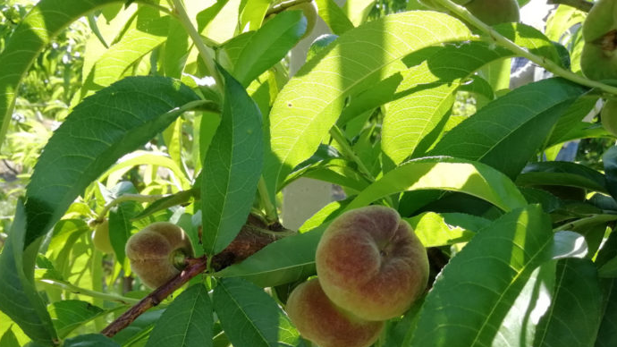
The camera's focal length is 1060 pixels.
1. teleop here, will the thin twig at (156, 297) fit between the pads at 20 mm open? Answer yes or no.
yes
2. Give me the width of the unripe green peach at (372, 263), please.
49 mm
